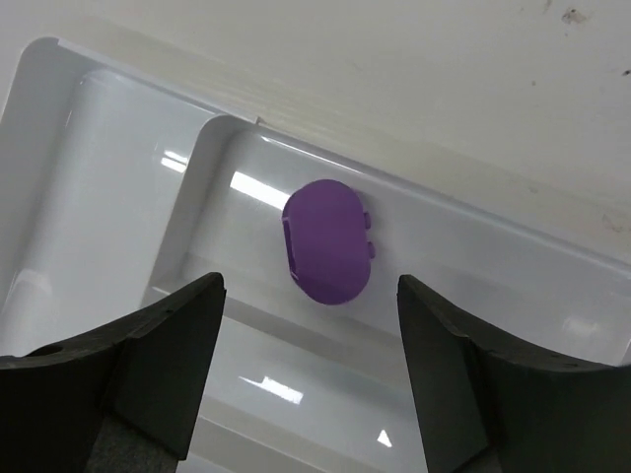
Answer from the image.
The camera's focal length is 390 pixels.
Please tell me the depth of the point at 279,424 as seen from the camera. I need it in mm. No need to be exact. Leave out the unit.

239

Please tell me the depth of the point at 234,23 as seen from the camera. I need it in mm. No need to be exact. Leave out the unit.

234

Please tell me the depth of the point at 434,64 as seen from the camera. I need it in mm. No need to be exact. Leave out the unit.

223

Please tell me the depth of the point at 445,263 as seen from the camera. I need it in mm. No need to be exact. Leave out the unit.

225

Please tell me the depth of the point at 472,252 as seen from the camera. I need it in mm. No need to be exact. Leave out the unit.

223

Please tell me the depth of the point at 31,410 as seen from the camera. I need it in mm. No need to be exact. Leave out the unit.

55

